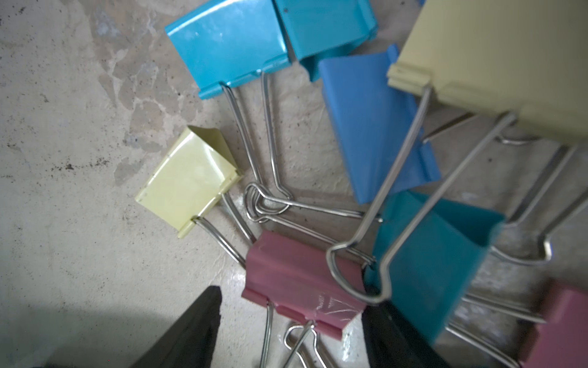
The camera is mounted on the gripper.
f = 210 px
Point 458,330 and point 249,314: which of them is farther from the lens? point 249,314
dist point 286,120 to point 112,157, in centimetres? 13.0 cm
Taking 20 cm as the threshold, is point 470,66 beyond it from the camera? Reply YES or NO. NO
